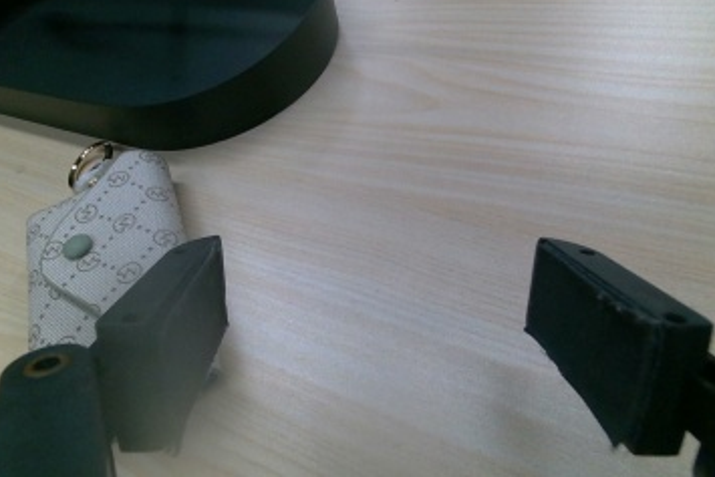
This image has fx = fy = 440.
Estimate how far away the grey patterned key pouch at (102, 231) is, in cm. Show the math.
True span ≈ 7.5 cm
Opposite edges: (31, 311), (164, 163)
Span in the image = √((164 - 31)² + (311 - 163)²) = 199 px
Depth = focal length × true span / span in the image = 440 × 7.5 / 199 = 16.6 cm
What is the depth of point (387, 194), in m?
0.176
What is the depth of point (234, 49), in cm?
24.8
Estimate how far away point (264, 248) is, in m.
0.175
